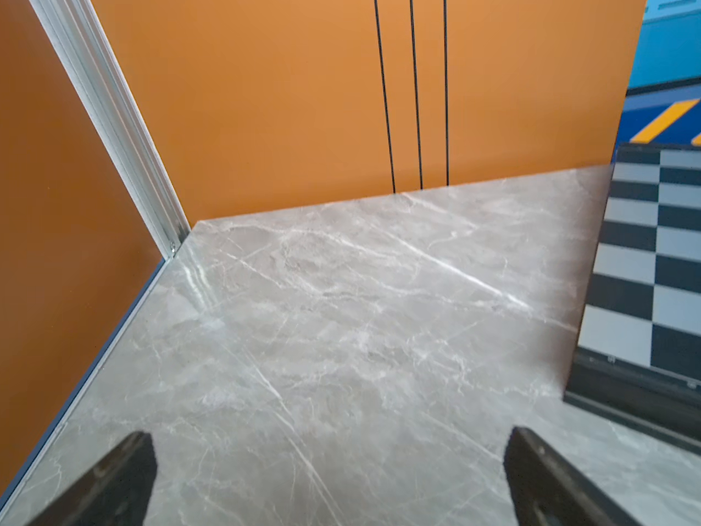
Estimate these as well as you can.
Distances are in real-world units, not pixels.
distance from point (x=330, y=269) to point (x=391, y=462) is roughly 7.8 in
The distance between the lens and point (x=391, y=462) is 9.6 in.
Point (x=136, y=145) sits 19.0 in from the camera.
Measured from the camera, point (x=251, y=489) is 9.6 in away.
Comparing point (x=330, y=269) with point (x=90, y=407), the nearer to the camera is point (x=90, y=407).
